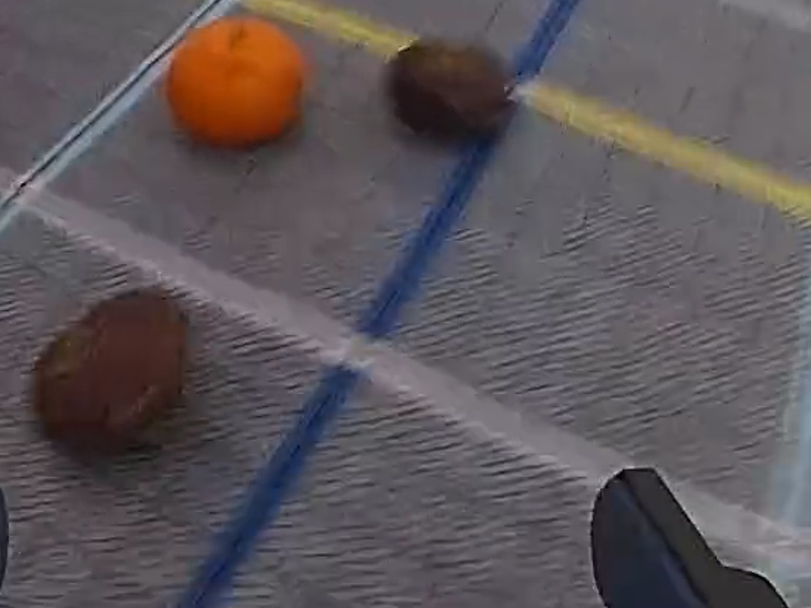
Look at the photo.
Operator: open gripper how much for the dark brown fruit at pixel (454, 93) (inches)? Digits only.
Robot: 1.3
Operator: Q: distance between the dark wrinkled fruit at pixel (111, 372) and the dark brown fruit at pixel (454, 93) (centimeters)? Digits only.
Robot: 11.7
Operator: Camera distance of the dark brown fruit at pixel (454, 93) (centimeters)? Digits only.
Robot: 23.4
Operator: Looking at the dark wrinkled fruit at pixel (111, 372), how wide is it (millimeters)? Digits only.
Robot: 31
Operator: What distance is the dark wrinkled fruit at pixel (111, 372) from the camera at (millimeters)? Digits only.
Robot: 175
